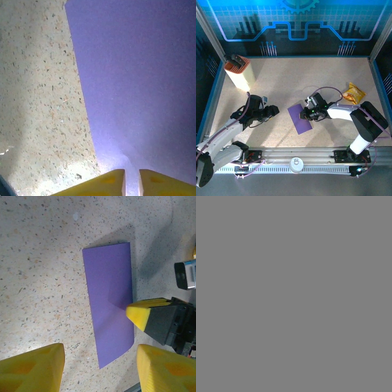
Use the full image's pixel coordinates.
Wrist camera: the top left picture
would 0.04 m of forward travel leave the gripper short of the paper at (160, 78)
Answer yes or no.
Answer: no
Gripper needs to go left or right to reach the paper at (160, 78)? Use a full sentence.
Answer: To grasp the paper at (160, 78), the jaws have to slide right.
